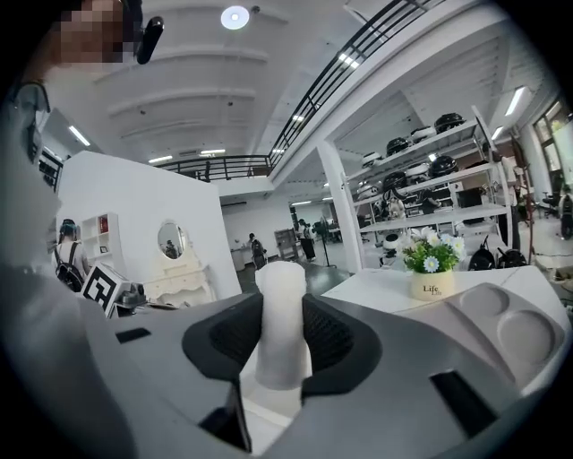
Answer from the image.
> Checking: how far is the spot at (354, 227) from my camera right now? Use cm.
Approx. 204.4 cm
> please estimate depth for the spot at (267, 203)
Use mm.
Approx. 5383 mm
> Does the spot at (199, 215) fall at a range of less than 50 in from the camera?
No
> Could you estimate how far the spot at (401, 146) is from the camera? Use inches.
Approx. 46.1 in
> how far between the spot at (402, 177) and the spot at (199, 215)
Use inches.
Approx. 118.7 in
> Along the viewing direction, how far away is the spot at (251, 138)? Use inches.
Approx. 215.1 in
